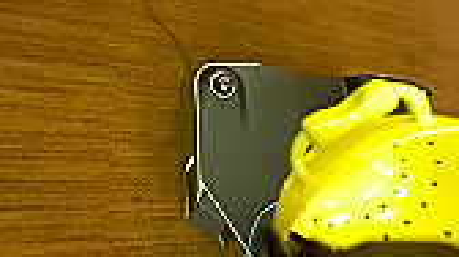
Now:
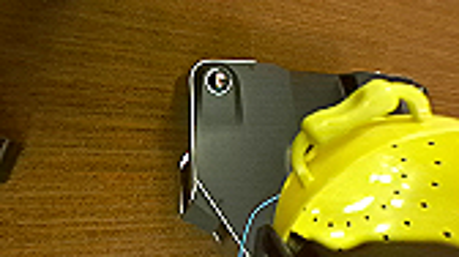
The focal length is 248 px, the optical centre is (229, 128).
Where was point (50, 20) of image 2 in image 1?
out of view
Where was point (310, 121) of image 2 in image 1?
on the gripper
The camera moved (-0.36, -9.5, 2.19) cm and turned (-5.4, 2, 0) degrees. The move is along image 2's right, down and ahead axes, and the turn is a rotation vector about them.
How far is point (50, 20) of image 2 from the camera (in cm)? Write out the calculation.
In image 1: out of view, so can't triangulate
Depth ≈ 70.2 cm
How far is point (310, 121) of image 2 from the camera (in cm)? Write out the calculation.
In image 1: it moves with the camera, so can't triangulate
Depth ≈ 14.6 cm
